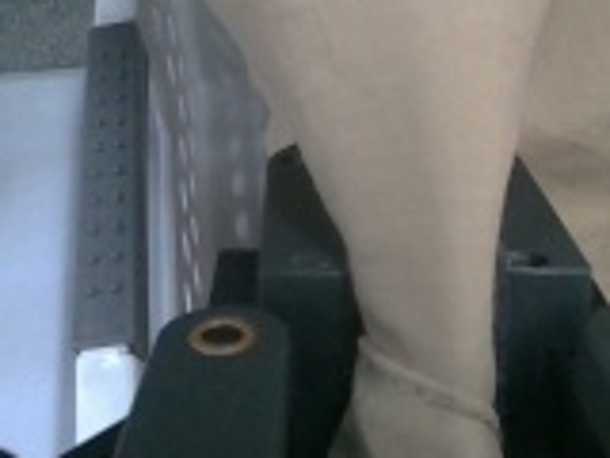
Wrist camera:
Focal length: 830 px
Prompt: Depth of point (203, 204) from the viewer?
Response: Approximately 0.217 metres

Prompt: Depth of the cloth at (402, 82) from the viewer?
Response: Approximately 0.082 metres

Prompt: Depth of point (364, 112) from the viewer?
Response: Approximately 0.083 metres

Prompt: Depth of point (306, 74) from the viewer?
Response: Approximately 0.084 metres

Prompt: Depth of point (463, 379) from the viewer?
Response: Approximately 0.080 metres

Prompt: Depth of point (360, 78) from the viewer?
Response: Approximately 0.083 metres

